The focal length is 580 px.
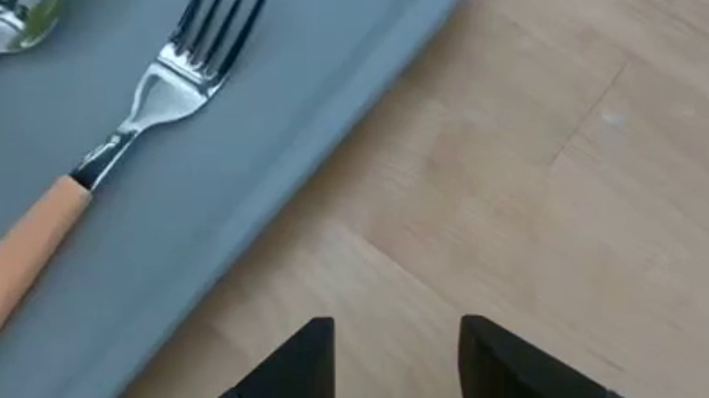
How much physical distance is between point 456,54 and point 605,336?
0.091 metres

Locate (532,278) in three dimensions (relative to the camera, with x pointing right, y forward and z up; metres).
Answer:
(0.049, 0.160, -0.022)

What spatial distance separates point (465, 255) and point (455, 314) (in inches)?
0.66

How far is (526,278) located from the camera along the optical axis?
0.160 m

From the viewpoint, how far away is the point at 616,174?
16.7 centimetres

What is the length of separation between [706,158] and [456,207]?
7.1 centimetres

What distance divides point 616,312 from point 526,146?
2.06 inches

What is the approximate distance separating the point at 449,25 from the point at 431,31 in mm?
21

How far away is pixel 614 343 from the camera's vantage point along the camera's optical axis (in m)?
0.154

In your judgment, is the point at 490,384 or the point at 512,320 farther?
the point at 512,320

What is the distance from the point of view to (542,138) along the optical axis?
0.561 feet

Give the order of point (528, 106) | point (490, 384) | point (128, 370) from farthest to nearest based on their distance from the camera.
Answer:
1. point (528, 106)
2. point (128, 370)
3. point (490, 384)

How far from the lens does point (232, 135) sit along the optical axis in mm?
178

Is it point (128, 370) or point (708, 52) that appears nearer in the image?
point (128, 370)

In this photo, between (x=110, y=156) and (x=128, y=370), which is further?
(x=110, y=156)

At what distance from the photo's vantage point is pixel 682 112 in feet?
0.561

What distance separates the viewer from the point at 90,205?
17.5 cm

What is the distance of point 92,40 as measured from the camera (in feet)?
0.628

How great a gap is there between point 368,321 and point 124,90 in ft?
0.350

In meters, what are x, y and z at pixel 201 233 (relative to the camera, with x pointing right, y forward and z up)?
(-0.045, 0.169, -0.010)

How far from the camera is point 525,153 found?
170 mm

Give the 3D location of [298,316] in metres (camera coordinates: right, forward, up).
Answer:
(-0.016, 0.161, -0.033)

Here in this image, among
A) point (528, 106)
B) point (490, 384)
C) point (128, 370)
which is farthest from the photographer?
point (528, 106)
